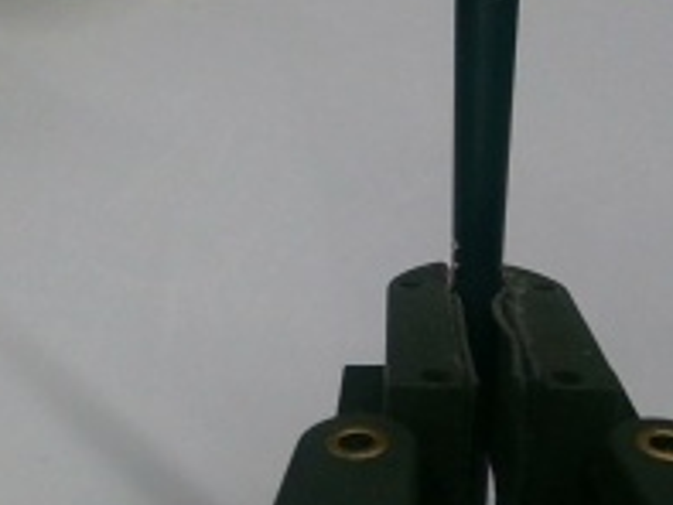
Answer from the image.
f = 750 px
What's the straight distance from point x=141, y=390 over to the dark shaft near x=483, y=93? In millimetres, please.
I'd say 111 millimetres.

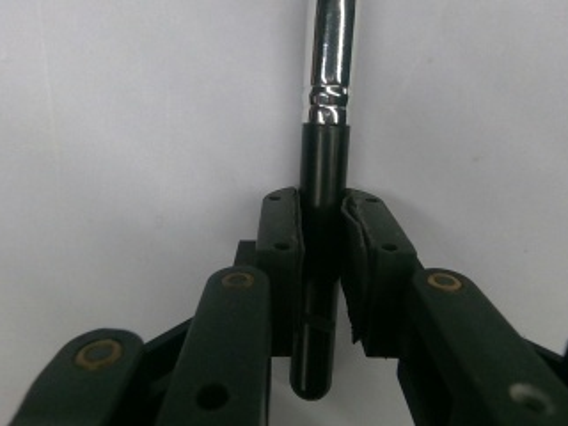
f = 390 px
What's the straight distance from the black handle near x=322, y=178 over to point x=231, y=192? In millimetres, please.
I'd say 32 millimetres.

